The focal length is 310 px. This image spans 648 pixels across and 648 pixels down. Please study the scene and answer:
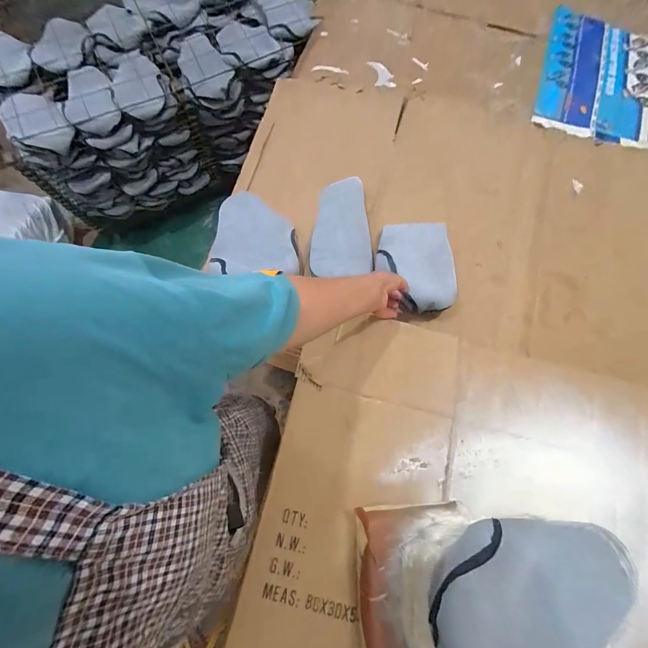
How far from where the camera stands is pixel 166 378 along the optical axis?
0.22 m

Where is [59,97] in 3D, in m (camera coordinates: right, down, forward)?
(-0.874, -0.750, 1.031)

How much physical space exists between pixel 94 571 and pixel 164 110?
1.32 metres

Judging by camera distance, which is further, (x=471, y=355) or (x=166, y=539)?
(x=471, y=355)

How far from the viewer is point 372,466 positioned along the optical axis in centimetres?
53.4

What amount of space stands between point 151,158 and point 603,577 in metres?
1.59

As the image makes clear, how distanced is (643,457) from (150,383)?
2.401 ft

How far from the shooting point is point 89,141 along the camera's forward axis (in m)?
1.02

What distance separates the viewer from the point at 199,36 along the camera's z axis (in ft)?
3.51

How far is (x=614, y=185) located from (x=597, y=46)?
1.603 ft

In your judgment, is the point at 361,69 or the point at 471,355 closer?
the point at 471,355

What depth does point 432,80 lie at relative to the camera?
87.4 cm

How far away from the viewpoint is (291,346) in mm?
398

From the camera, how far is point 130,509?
7.19 inches

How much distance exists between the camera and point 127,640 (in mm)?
195

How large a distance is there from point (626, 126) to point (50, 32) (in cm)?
185.9

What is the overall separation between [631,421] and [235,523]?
666 mm

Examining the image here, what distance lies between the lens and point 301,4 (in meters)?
1.09

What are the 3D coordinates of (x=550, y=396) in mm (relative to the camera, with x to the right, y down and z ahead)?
(402, 129, 553)

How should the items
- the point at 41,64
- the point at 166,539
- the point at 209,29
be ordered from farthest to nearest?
the point at 209,29 > the point at 41,64 > the point at 166,539

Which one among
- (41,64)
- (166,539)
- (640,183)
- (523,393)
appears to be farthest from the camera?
(41,64)

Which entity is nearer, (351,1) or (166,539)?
(166,539)

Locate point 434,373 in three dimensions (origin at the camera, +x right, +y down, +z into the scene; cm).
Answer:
(20.2, 9.1, 57.1)
